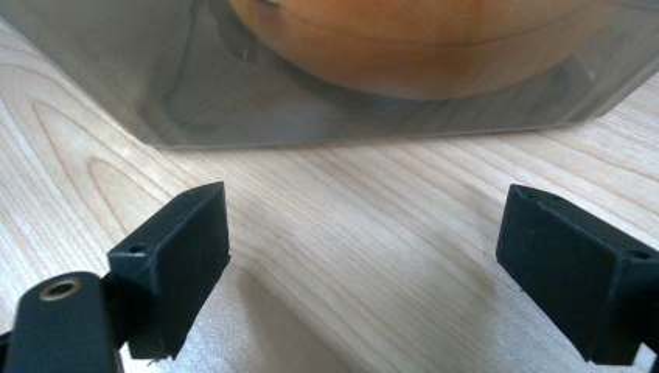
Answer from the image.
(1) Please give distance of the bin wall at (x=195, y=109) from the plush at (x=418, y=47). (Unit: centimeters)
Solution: 6.0
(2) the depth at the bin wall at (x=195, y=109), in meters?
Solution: 0.092
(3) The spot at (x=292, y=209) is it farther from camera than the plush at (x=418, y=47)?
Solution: Yep.
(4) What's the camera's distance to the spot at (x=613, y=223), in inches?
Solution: 4.4
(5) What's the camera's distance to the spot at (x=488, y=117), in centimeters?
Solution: 11.6
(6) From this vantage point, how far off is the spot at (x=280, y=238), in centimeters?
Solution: 11.4
